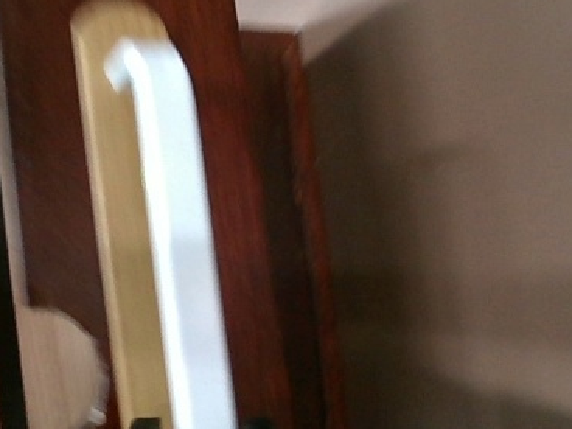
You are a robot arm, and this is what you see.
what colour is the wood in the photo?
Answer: the wood is a dark reddish-brown.
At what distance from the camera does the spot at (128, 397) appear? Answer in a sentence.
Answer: Relative to the camera, the spot at (128, 397) sits at a depth of 0.153 m.
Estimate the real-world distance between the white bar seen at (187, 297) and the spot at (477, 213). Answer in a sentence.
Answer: Measured in 3D, the distance from the white bar seen at (187, 297) to the spot at (477, 213) is 0.165 m.
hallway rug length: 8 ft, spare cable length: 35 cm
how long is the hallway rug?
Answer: the hallway rug is 8 ft long.
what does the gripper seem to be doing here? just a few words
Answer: reaching for a handle
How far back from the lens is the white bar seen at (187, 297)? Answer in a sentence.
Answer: The white bar seen at (187, 297) lies at roughly 0.137 m from the camera.
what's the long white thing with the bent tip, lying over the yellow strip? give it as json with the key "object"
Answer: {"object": "handle"}
